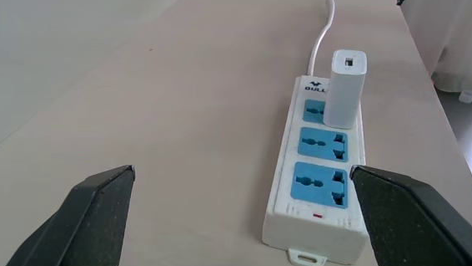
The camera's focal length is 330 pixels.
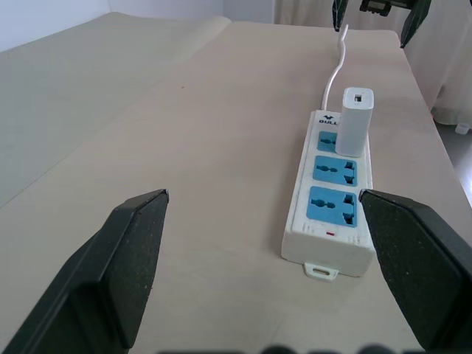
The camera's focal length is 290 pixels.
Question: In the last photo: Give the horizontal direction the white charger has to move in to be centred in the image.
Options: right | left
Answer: left

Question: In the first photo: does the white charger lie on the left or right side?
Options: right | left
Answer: right

